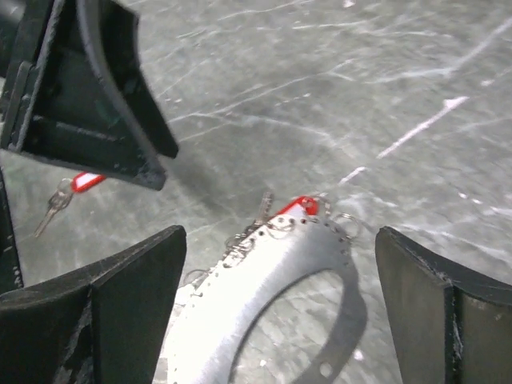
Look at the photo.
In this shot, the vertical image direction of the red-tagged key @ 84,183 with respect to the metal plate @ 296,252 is up.
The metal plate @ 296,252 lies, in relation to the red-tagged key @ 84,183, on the right side of it in the image.
